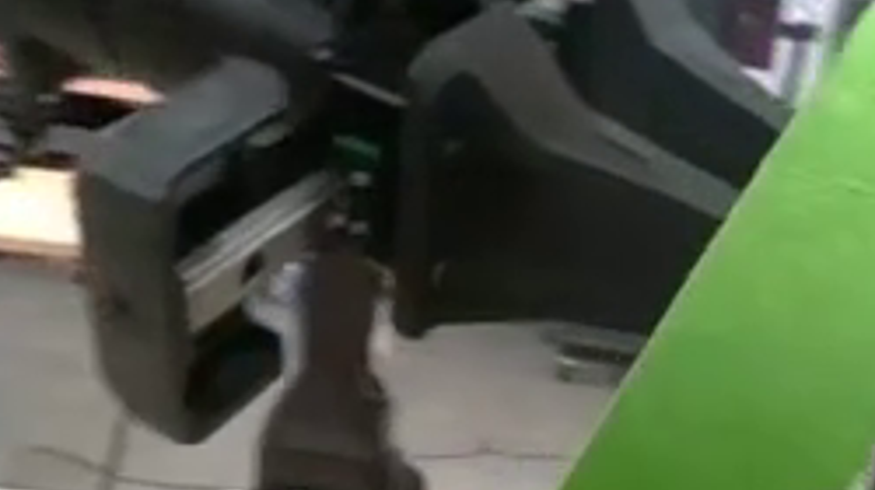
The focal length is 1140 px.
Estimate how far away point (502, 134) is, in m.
0.186
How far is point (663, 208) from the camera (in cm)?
19.0
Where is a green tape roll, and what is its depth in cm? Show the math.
Location: (754, 400)
Opposite edges: (645, 350), (860, 482)
Apparent span = √((860 - 645)² + (482 - 350)²) = 252 px
Physical span ≈ 2.5 cm
Depth = focal length · physical span / apparent span = 1140 · 2.5 / 252 = 11.3 cm
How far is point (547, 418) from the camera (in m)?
3.794
